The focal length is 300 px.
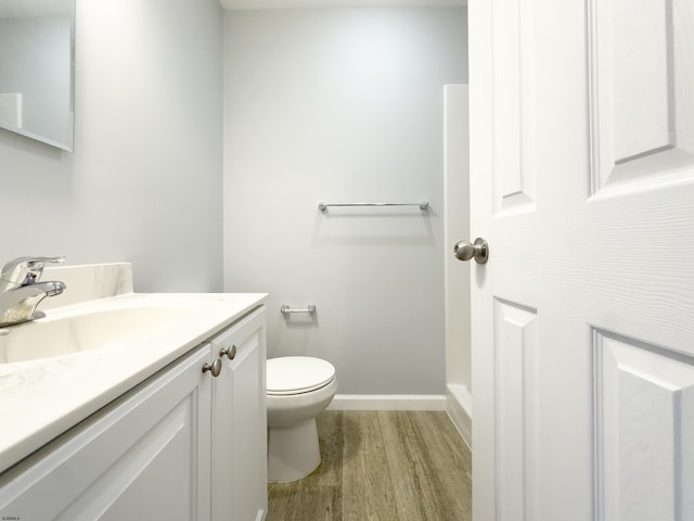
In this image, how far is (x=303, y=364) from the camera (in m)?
1.44

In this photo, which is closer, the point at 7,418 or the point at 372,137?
the point at 7,418

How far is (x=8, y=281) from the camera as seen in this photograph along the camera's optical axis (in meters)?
0.58

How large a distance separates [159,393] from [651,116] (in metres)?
0.68

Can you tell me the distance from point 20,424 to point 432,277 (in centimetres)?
173

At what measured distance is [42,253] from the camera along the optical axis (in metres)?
0.76

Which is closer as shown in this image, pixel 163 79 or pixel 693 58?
pixel 693 58

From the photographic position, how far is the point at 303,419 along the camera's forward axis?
48.2 inches

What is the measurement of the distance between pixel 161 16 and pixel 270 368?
1540mm

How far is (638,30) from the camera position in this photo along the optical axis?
336 mm

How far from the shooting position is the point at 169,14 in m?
1.28

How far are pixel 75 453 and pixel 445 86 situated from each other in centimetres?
207

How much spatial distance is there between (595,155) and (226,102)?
190 centimetres

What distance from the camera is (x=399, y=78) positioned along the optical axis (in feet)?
5.84

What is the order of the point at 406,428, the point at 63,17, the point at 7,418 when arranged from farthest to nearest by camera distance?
1. the point at 406,428
2. the point at 63,17
3. the point at 7,418

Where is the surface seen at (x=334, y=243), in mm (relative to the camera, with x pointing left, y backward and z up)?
(74, -1793, 99)

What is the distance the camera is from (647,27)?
32 centimetres

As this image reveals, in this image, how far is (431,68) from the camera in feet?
5.84

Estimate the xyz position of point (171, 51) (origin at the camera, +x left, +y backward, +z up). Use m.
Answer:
(0.75, -1.30, 0.89)

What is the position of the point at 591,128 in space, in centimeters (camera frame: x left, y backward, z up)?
(-33, -40, 18)

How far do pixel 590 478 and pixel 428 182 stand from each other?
5.23ft

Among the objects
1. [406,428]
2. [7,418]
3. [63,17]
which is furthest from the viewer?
[406,428]

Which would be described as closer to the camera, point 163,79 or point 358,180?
point 163,79
